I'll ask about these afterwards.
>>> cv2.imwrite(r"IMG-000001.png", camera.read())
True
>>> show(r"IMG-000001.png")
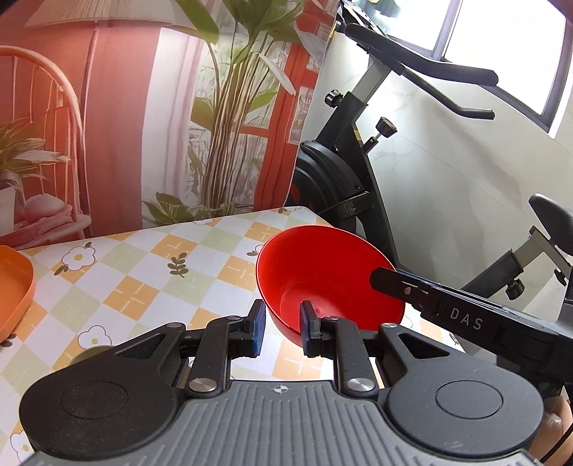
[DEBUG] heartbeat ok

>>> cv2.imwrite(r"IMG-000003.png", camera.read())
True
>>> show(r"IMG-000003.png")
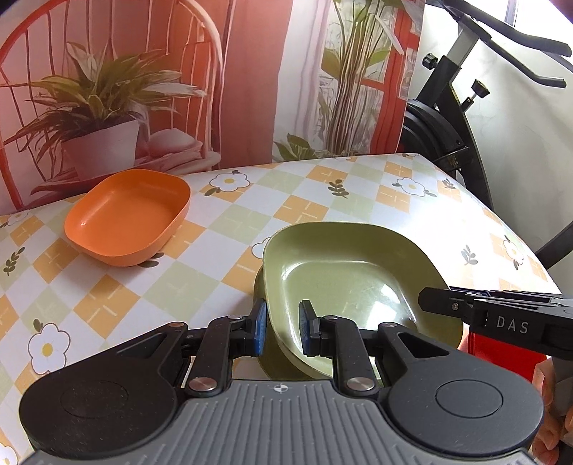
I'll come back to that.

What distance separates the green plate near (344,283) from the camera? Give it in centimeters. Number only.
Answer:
21.2
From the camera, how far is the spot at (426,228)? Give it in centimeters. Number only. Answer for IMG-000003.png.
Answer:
35.5
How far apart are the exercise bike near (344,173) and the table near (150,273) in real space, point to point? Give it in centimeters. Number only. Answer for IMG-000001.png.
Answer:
56.5
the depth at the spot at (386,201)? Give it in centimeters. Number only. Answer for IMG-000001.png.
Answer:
96.3
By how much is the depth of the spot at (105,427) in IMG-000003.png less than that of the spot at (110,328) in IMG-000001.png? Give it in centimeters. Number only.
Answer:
22.0
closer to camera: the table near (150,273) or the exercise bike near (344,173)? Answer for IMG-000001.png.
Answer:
table
